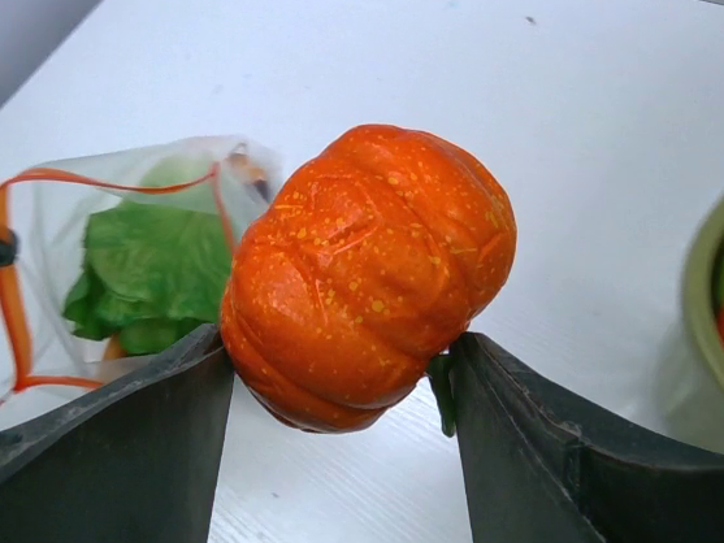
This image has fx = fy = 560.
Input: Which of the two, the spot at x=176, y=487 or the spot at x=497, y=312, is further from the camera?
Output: The spot at x=497, y=312.
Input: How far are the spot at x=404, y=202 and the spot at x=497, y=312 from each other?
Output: Approximately 32.8 centimetres.
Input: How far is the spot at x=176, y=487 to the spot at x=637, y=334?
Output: Approximately 38.0 centimetres.
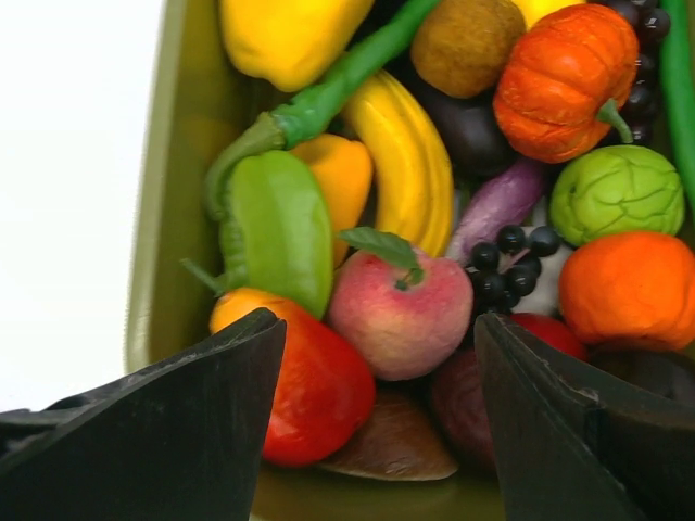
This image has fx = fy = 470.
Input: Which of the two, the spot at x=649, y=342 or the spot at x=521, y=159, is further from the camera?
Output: The spot at x=521, y=159.
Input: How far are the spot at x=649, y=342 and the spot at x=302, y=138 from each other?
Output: Approximately 19.0 centimetres.
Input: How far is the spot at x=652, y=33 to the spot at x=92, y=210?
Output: Approximately 37.3 centimetres.
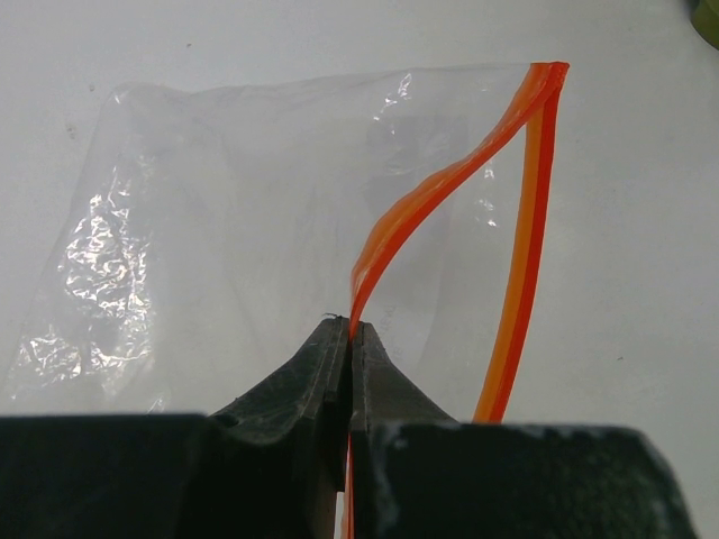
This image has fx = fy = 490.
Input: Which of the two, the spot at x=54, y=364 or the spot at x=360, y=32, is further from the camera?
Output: The spot at x=360, y=32.
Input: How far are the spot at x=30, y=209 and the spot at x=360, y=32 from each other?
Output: Approximately 27.1 centimetres.
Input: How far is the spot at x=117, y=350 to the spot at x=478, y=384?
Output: Approximately 24.0 centimetres.
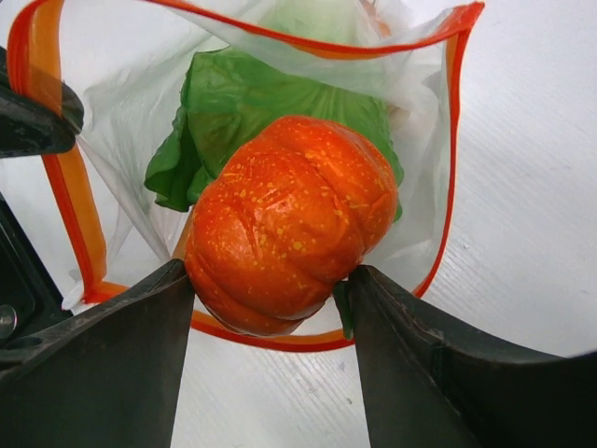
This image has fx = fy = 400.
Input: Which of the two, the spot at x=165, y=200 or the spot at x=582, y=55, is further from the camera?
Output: The spot at x=582, y=55.
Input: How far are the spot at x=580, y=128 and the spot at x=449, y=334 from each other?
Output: Approximately 26.5 centimetres.
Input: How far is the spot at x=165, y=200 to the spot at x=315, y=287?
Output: Approximately 11.1 centimetres.
